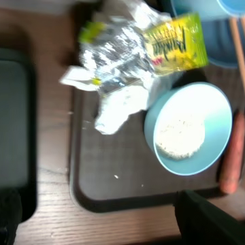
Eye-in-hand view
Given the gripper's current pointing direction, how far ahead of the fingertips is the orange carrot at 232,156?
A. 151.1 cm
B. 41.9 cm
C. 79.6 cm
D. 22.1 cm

D

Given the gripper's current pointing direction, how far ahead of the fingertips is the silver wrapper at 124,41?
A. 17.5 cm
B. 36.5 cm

A

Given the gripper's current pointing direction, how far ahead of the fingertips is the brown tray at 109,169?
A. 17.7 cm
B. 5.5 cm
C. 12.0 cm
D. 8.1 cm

A

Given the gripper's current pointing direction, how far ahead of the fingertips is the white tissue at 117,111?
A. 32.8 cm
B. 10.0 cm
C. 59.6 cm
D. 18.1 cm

D

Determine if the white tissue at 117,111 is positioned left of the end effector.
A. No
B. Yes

A

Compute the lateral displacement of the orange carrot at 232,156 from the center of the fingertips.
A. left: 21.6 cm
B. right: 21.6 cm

B

